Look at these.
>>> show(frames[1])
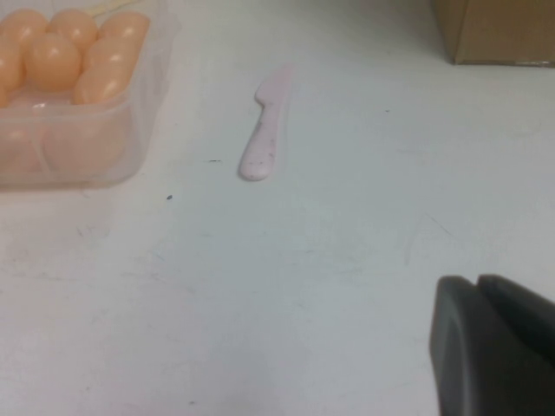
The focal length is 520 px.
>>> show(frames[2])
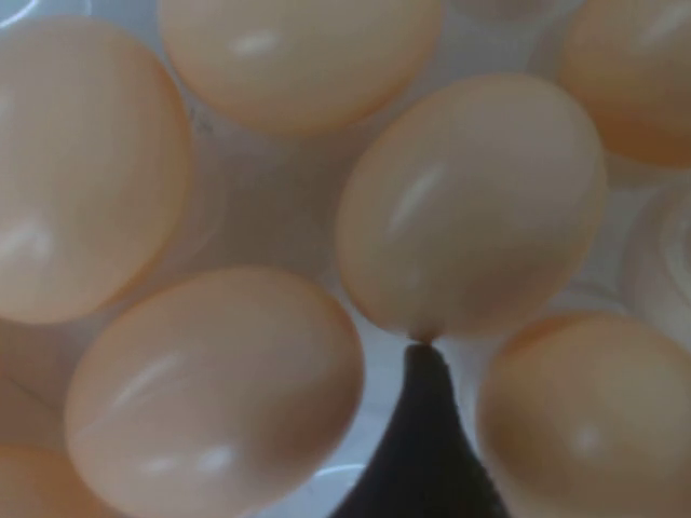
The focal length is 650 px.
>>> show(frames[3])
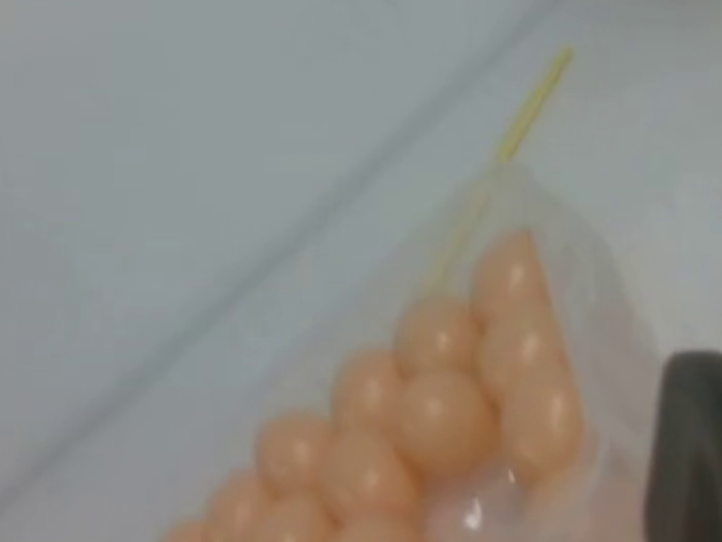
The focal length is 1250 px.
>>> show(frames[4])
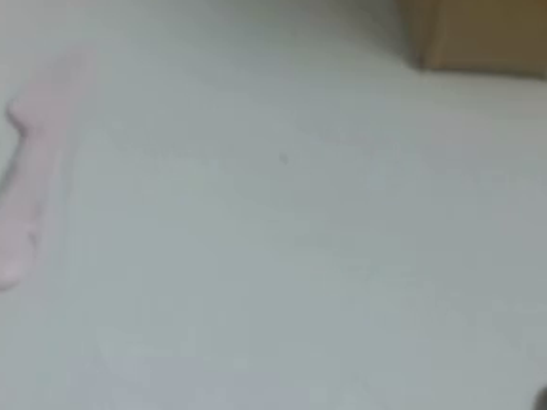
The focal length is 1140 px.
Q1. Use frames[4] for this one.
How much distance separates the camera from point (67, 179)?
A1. Seen from the camera, point (67, 179) lies at a depth of 40.1 cm.

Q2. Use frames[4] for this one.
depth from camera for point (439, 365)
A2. The distance between the lens and point (439, 365) is 34.1 cm.

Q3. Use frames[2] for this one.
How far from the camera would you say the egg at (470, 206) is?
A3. The distance from the camera to the egg at (470, 206) is 10.9 cm.

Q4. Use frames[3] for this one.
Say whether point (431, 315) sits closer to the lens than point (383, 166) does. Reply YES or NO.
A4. YES

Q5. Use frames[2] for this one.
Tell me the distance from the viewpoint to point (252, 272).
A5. The z-distance from the camera to point (252, 272) is 11.9 cm.

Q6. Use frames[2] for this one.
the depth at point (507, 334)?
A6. As far as I can tell, point (507, 334) is 13.7 cm from the camera.

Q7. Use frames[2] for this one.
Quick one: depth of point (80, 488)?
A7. The depth of point (80, 488) is 12.0 cm.

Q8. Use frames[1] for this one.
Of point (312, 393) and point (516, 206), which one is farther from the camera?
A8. Between point (516, 206) and point (312, 393), the one lying at greater depth is point (516, 206).

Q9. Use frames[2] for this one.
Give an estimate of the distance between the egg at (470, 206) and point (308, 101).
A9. Measured in 3D, the distance from the egg at (470, 206) to point (308, 101) is 3.5 cm.

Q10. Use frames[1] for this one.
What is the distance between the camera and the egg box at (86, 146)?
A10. Measured from the camera, the egg box at (86, 146) is 32.4 cm away.

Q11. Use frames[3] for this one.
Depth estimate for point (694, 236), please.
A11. The distance between the lens and point (694, 236) is 51.5 cm.

